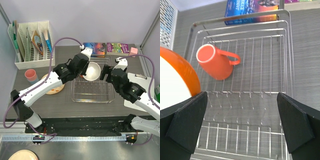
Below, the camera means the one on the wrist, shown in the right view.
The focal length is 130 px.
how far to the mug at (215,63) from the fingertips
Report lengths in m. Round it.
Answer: 0.22 m
